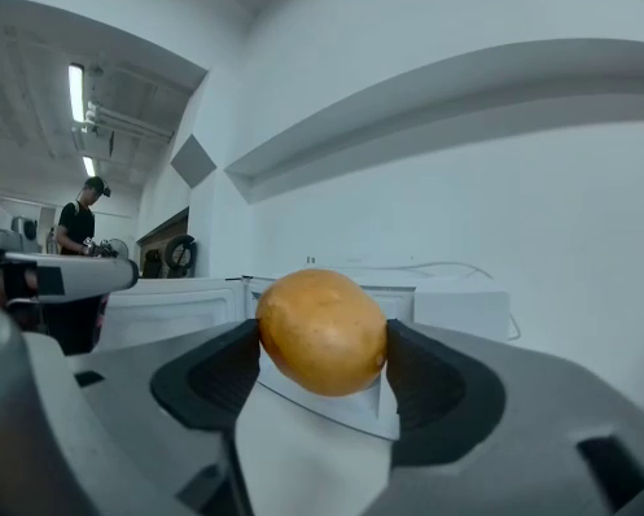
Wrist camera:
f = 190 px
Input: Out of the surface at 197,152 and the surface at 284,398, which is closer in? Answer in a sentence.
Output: That would be the surface at 284,398.
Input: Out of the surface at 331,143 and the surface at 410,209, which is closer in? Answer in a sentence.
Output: That would be the surface at 410,209.
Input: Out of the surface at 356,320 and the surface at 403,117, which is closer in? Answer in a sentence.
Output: That would be the surface at 356,320.
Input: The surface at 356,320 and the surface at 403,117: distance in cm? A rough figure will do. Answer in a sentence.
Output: I'd say 65cm.
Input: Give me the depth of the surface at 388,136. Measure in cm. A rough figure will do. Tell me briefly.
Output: Maybe 52cm.
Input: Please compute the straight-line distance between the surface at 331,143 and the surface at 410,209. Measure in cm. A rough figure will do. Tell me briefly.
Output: Around 39cm, point to point.
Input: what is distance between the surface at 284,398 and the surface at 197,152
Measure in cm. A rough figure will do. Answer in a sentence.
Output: It comes to 104cm.
